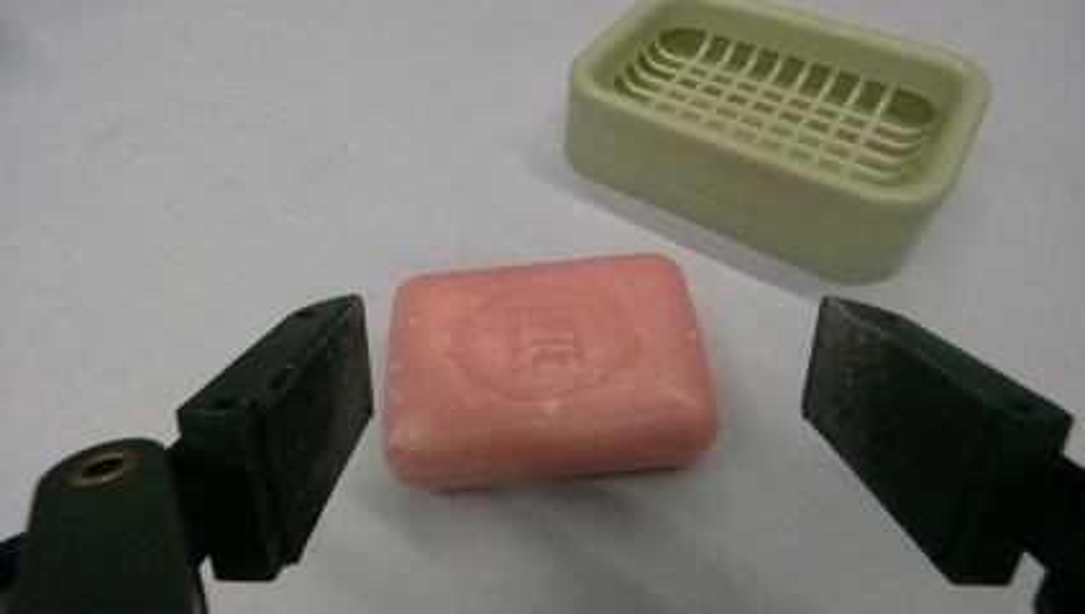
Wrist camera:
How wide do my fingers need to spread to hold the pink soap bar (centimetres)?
approximately 5.3 cm
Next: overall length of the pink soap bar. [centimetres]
approximately 7.4 cm
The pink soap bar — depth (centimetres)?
approximately 12.4 cm
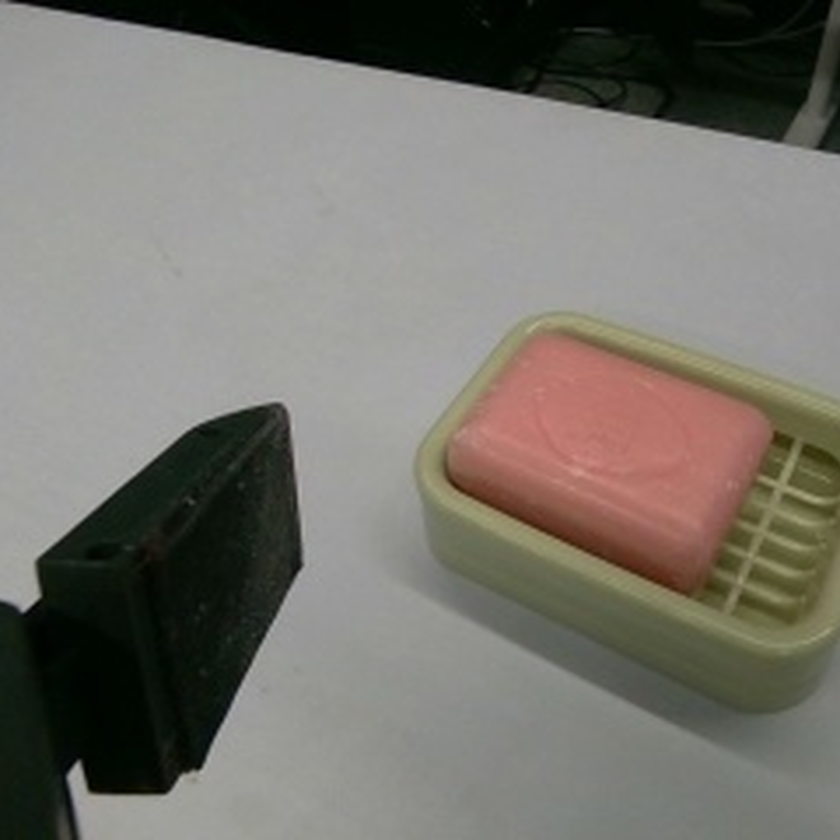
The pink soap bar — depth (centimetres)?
approximately 20.2 cm
